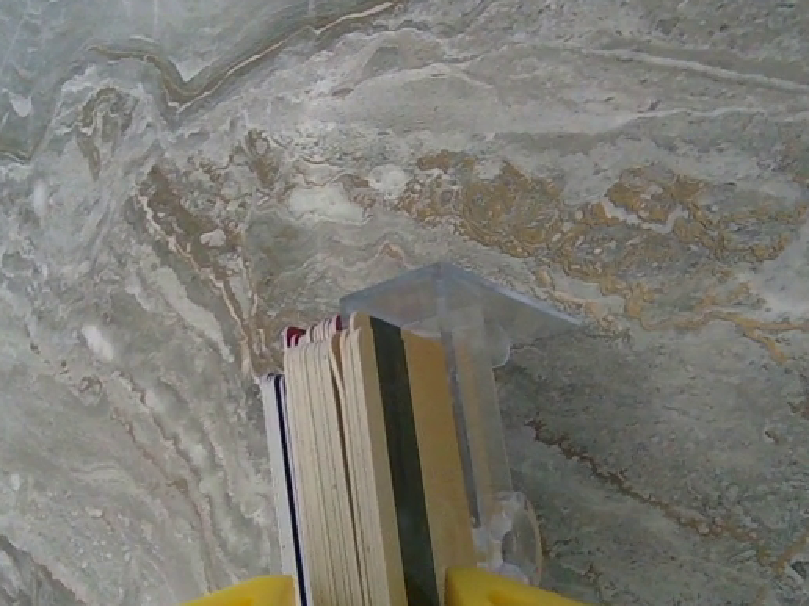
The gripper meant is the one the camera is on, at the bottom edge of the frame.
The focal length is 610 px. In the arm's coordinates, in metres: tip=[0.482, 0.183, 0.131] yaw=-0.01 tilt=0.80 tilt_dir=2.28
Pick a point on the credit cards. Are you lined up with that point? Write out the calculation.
Credit cards: at (361, 509)
Going straight down, the gripper lands at: (369, 600)
Offset right in the picture ≈ 0.002 m
Offset up in the picture ≈ 0.014 m
Picture right, in the arm's axes = (cos(yaw), sin(yaw)) = (cos(-0.01), sin(-0.01)) = (1.000, -0.010)
Picture up, in the arm's axes = (-sin(yaw), cos(yaw)) = (0.010, 1.000)
Move = offset right · picture right + offset up · picture up = 0.002 · (1.000, -0.010) + 0.014 · (0.010, 1.000) = (0.002, 0.014) m
New position = tip + move = (0.482, 0.183) + (0.002, 0.014) = (0.484, 0.197) m
Distance to move = √(0.002² + 0.014²) = 0.014 m
Lined up (within 0.02 m)? 0.014 < 0.02, so yes
